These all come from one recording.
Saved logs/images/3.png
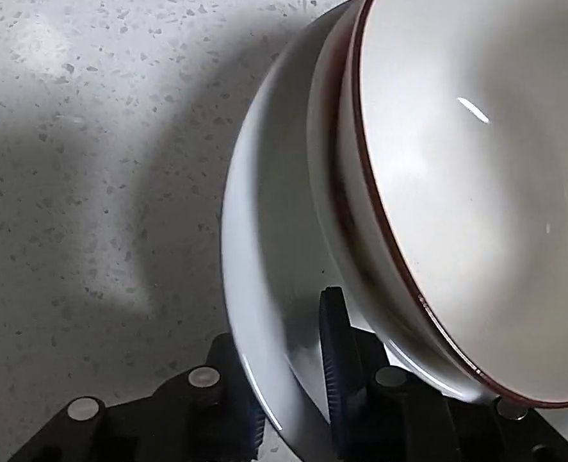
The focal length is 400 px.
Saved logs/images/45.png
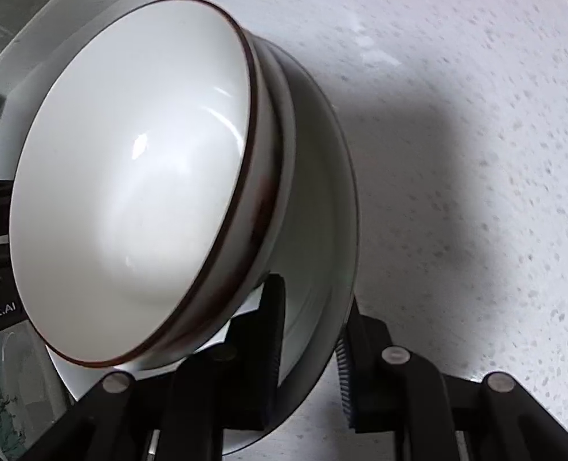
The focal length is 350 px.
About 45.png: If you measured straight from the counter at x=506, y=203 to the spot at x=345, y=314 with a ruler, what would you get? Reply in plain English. A string stretched from the counter at x=506, y=203 to the spot at x=345, y=314 would measure 4.6 in.
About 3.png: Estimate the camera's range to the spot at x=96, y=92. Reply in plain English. From the lens, the spot at x=96, y=92 is about 5.0 in away.
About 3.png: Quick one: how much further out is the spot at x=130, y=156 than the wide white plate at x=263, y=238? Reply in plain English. The depth gap between the wide white plate at x=263, y=238 and the farther spot at x=130, y=156 is 1.2 in.
